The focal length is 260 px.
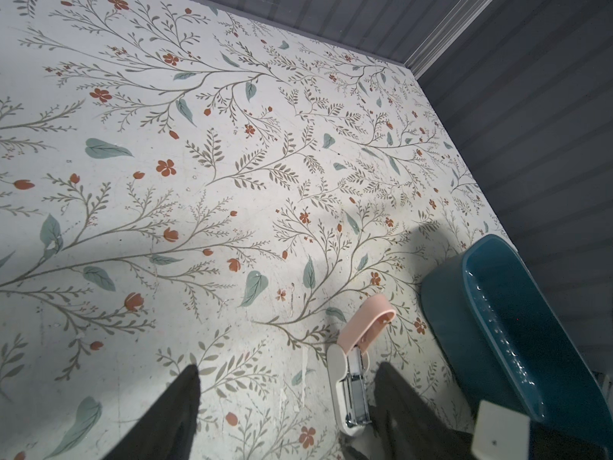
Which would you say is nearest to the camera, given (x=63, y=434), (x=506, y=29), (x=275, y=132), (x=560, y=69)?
(x=63, y=434)

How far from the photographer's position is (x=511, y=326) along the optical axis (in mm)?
387

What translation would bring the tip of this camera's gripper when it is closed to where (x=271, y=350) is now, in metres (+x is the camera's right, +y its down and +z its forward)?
(-0.022, 0.041, 0.116)

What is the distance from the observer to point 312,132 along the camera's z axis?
350mm

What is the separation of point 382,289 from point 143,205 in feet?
0.842

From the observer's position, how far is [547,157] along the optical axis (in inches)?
21.35

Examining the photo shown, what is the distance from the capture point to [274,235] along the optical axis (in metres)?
0.254

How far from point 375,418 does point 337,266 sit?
0.132m

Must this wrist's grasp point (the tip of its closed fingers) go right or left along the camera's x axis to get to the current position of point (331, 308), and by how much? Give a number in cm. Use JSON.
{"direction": "right", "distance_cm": 3.1}

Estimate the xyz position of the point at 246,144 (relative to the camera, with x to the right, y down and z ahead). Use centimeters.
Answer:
(-6.7, -8.8, 28.1)

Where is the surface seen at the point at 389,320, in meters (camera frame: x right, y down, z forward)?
(0.062, 0.064, 0.203)

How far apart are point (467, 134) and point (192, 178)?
2.139ft

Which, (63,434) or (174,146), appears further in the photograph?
(174,146)

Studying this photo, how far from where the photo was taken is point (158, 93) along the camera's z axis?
9.65 inches

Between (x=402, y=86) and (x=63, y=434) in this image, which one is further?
(x=402, y=86)

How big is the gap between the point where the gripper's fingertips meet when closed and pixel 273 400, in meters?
0.126

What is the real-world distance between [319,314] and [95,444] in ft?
0.575

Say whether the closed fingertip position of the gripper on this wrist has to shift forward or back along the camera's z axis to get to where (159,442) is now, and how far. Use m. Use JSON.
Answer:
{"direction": "back", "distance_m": 0.031}

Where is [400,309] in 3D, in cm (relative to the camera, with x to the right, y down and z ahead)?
(10.8, 8.5, 30.8)

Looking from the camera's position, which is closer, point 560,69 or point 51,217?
point 51,217

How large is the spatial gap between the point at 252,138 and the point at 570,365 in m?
0.470

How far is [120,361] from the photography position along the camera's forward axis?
6.11 inches

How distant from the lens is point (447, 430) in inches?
2.72

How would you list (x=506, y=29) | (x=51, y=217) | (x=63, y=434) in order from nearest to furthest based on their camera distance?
(x=63, y=434) → (x=51, y=217) → (x=506, y=29)

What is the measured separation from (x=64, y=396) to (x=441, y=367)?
34.0cm

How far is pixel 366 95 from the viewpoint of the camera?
0.473 metres

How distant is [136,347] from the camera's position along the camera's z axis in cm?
16.2
